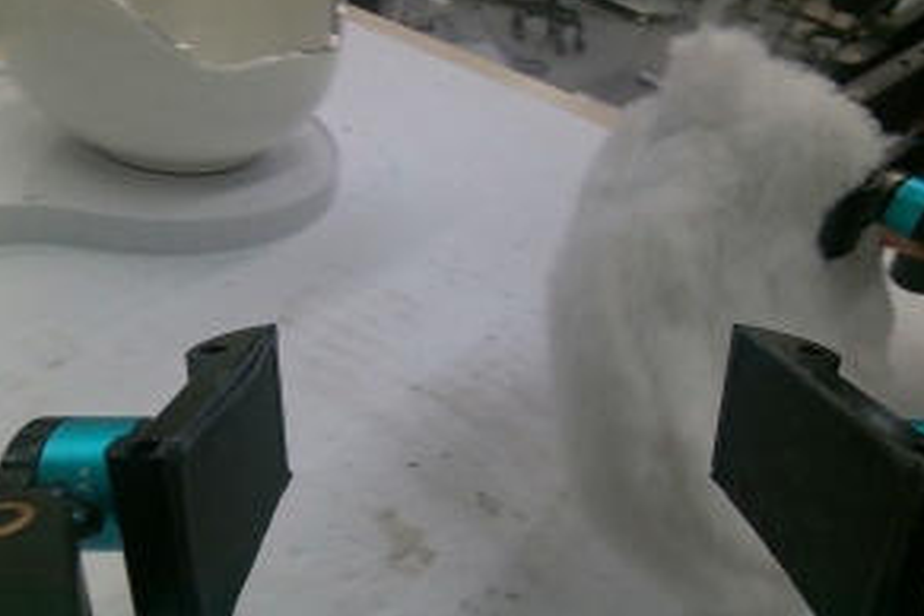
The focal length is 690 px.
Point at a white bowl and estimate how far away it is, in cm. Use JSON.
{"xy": [182, 71], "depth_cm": 23.5}
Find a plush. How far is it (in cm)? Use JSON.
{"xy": [738, 150], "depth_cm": 17.0}
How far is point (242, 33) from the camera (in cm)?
30.5
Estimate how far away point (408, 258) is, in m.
0.310
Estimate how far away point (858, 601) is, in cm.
7.8
